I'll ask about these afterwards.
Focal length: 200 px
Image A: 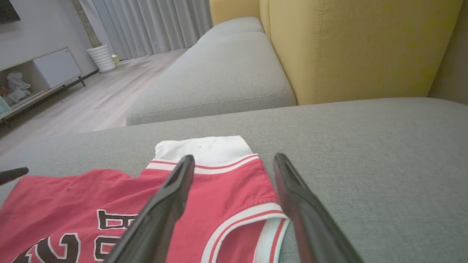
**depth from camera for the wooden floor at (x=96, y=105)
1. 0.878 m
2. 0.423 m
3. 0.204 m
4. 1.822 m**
4. 1.822 m

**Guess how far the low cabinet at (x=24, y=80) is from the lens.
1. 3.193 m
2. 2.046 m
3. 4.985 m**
2. 2.046 m

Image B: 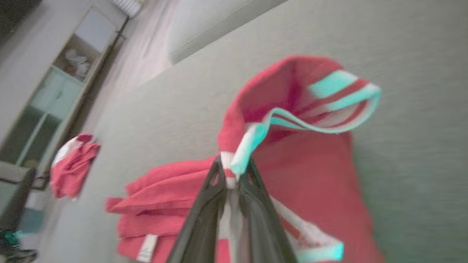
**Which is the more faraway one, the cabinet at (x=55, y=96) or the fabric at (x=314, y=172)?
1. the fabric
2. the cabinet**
2. the cabinet

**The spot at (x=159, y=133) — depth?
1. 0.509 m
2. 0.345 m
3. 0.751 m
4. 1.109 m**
2. 0.345 m

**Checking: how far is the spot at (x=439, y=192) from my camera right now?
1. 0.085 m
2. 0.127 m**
2. 0.127 m

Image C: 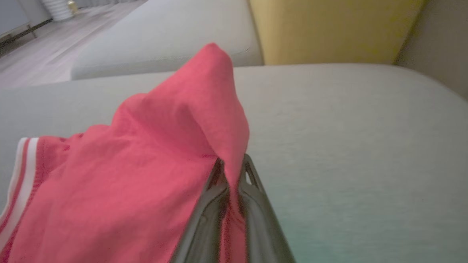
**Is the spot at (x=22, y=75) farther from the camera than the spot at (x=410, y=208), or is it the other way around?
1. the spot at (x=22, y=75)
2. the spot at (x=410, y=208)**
1. the spot at (x=22, y=75)

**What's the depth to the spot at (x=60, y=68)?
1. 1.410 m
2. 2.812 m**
1. 1.410 m

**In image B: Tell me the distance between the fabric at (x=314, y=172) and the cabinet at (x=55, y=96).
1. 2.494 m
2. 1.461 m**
1. 2.494 m

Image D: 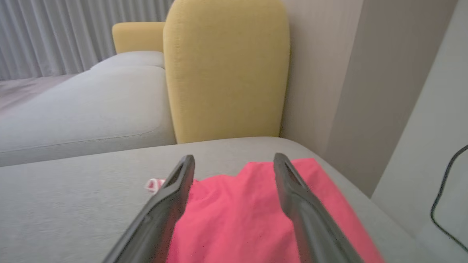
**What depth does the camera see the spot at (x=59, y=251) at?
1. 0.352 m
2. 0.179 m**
2. 0.179 m

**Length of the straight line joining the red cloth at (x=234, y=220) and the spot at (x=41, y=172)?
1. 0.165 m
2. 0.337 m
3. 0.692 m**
2. 0.337 m

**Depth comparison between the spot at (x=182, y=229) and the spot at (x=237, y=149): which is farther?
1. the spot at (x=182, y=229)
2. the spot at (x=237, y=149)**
2. the spot at (x=237, y=149)

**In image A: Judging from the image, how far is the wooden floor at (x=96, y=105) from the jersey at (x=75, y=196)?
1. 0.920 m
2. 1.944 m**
2. 1.944 m

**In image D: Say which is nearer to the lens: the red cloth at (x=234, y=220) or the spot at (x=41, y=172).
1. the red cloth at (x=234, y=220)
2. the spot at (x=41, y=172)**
1. the red cloth at (x=234, y=220)

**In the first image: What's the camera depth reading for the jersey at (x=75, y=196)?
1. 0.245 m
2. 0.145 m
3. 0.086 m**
1. 0.245 m

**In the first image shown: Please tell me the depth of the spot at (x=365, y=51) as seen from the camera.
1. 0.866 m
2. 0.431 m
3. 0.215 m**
2. 0.431 m

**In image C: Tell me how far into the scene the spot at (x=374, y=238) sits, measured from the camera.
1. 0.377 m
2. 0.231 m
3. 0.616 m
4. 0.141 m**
4. 0.141 m

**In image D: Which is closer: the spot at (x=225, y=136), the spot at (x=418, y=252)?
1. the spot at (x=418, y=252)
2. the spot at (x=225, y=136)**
1. the spot at (x=418, y=252)

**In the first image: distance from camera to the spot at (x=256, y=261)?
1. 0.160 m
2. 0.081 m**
1. 0.160 m

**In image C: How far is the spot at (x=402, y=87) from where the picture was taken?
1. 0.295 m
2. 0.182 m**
1. 0.295 m

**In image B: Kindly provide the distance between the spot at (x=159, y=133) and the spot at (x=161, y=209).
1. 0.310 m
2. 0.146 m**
2. 0.146 m

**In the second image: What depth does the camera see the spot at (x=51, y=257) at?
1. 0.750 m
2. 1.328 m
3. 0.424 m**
3. 0.424 m

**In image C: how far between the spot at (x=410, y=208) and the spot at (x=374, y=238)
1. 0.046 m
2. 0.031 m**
1. 0.046 m

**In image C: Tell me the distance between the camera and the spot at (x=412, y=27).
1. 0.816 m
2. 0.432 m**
2. 0.432 m

